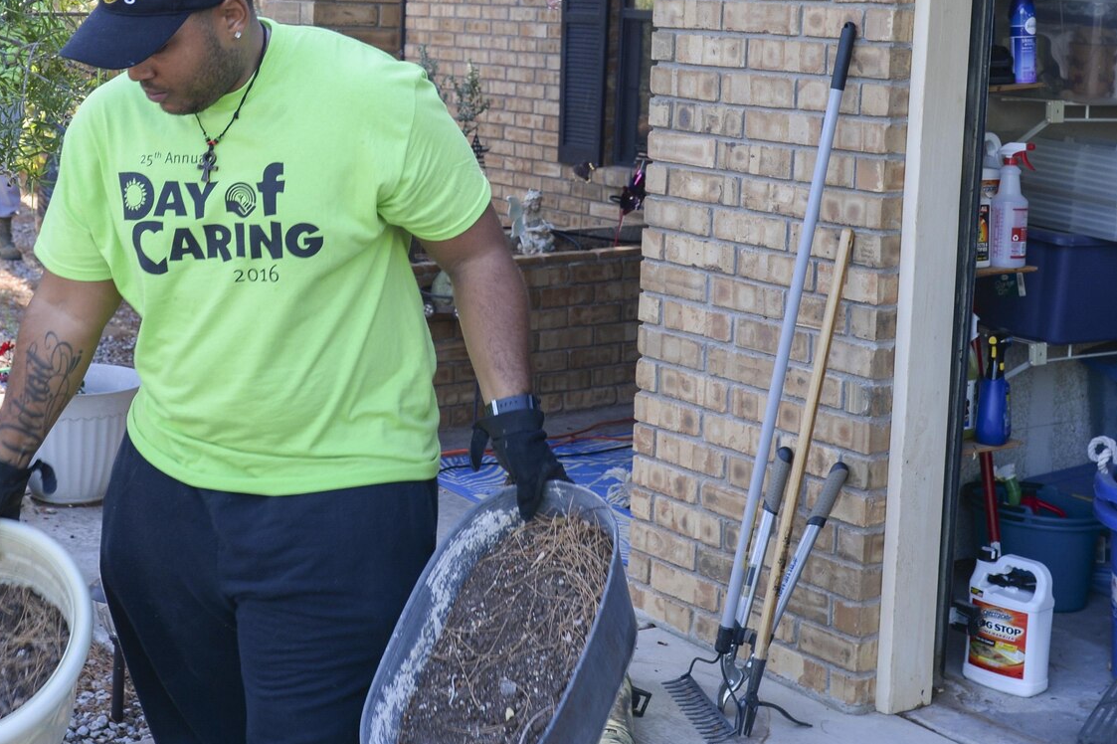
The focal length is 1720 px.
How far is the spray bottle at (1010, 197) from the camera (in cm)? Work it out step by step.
Edges: (1009, 143), (1007, 268)
Actual span ≈ 35.0 cm
Apparent span = sqrt((1009 - 1007)^2 + (268 - 143)^2) = 125 px
Depth = focal length * actual span / apparent span = 1720 * 35.0 / 125 = 481.6 cm
